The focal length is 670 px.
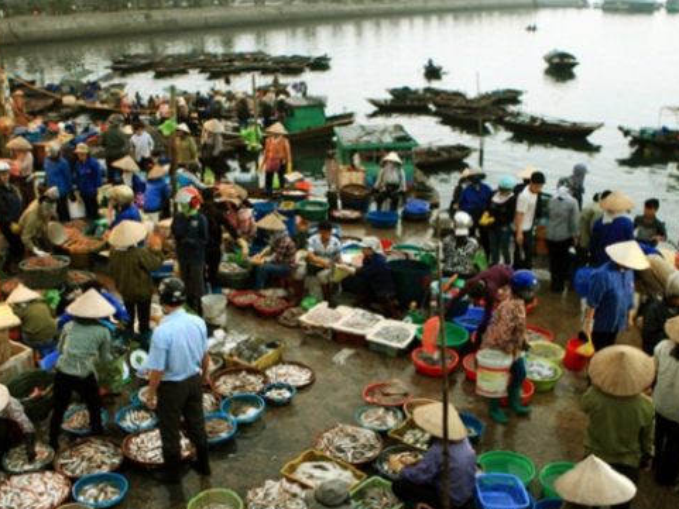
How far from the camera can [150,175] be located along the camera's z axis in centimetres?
1146

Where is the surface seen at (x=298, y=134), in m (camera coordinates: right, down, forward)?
(-1.39, -4.06, 22.87)

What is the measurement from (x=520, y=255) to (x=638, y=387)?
5.01 meters

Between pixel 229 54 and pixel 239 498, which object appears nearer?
pixel 239 498

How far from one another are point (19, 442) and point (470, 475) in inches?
160

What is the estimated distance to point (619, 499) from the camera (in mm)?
3889

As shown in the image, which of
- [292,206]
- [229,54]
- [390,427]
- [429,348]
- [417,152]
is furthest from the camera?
[229,54]

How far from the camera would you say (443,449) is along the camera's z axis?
15.9 feet

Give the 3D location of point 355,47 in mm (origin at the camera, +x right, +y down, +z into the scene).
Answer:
(1619, -21730, 70849)

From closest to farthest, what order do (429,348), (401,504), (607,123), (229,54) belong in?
(401,504), (429,348), (607,123), (229,54)

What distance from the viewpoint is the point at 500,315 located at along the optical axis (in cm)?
671

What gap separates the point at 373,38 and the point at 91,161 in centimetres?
7213

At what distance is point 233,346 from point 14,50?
60.9 metres

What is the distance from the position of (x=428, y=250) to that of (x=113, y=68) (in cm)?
4542

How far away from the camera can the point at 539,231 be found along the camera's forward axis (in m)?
11.0

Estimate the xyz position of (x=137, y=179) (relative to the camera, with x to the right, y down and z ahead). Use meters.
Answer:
(-3.98, -1.48, 13.28)

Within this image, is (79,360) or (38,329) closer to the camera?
(79,360)

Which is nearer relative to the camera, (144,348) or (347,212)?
(144,348)

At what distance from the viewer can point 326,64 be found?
53.8m

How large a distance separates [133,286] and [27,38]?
64187 millimetres

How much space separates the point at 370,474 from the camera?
6.05 metres

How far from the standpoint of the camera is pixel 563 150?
29.5 metres

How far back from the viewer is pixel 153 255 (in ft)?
25.1
